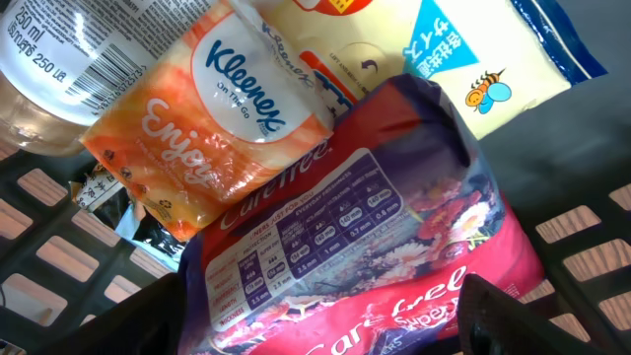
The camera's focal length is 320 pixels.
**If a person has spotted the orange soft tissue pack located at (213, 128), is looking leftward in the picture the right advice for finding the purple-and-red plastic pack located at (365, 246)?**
No.

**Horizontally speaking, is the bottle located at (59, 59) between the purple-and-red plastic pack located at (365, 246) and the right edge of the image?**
No.

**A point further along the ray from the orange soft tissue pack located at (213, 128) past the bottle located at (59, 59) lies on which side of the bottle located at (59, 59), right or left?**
Left.

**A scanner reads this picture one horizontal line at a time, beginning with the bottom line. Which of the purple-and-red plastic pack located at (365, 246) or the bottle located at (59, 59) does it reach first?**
The purple-and-red plastic pack.

